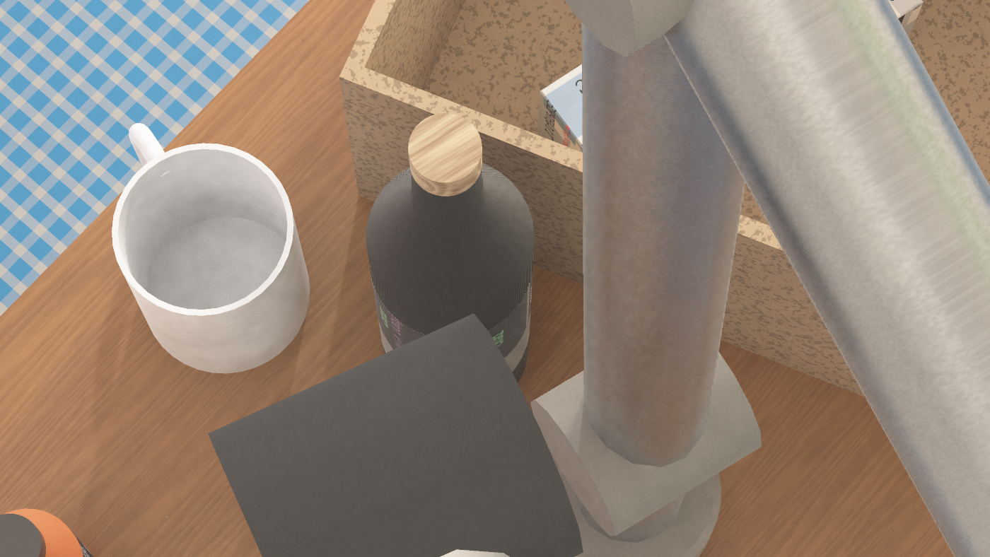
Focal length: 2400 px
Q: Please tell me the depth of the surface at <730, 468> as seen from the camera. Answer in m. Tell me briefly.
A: The depth is 1.24 metres.
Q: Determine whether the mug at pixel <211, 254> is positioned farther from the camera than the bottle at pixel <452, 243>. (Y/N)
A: Y
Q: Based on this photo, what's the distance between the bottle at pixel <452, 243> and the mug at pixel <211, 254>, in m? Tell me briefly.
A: Estimated: 0.27 metres.
